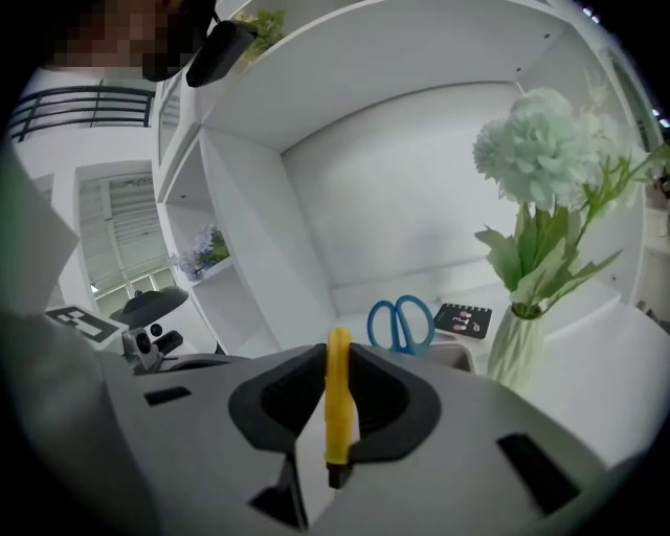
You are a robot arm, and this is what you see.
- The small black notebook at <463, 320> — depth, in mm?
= 230
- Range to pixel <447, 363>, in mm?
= 138
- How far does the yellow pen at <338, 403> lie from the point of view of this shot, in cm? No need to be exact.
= 9
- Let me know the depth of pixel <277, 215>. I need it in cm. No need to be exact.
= 32
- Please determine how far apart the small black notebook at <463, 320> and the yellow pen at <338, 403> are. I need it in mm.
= 261
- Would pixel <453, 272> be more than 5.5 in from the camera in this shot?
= Yes.
